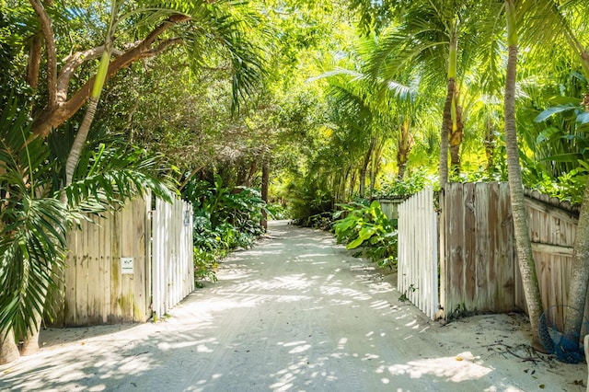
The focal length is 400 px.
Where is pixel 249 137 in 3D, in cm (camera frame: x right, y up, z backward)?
(-124, 163, -1102)

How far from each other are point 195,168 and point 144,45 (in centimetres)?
623

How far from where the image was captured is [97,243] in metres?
4.90

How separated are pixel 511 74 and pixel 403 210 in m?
3.09

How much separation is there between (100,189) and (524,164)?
6.02 m

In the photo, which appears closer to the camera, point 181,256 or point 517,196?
point 517,196

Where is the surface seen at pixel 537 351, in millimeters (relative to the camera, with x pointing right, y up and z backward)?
(2314, -1479, -3781)

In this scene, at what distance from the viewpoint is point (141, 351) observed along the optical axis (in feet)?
13.4

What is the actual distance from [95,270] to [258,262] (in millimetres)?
5642

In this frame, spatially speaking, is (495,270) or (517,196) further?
(495,270)

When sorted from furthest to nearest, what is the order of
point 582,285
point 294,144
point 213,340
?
point 294,144
point 213,340
point 582,285

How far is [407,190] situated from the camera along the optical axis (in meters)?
9.86

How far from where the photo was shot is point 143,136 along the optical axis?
27.5 ft

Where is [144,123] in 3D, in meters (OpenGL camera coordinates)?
(-3.05, 1.46, -8.02)

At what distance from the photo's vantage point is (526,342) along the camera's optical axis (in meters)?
3.98

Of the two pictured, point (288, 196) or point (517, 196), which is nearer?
point (517, 196)

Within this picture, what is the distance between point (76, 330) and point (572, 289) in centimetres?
531

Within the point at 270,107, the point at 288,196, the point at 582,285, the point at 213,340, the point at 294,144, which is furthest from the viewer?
the point at 288,196

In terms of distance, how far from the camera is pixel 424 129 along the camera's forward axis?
46.0ft

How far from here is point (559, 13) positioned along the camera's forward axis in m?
4.09

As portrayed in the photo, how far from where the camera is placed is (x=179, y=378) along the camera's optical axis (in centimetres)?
346

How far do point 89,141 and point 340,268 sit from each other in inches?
239

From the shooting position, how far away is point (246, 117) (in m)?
10.2
